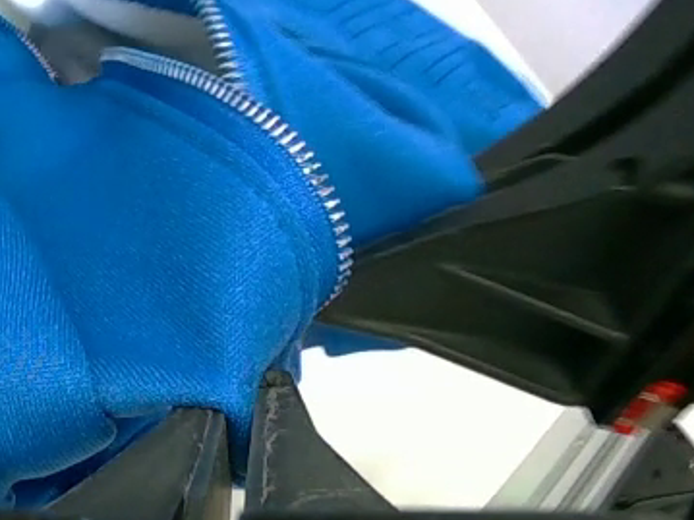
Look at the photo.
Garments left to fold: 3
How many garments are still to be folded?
There are 3 garments left to fold.

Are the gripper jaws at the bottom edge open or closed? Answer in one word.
Closed

distance camera point (x=182, y=457)
approx. 0.094 meters

Do you think point (x=153, y=451) or point (x=391, y=196) is closer to the camera?
point (x=153, y=451)

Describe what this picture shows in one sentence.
A bunched-up blue garment with silver zipper teeth fills much of the view, with dark gripper jaws at the bottom and a large black mechanical part touching the fabric from the right.

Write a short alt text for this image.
Close-up of blue zippered fabric between dark gripper parts.

The zipper at (x=254, y=115) and point (x=488, y=449): how much farther off is the second one?
approx. 0.322 meters

What's the z-distance of point (x=580, y=186) from the camera?
approx. 0.175 meters

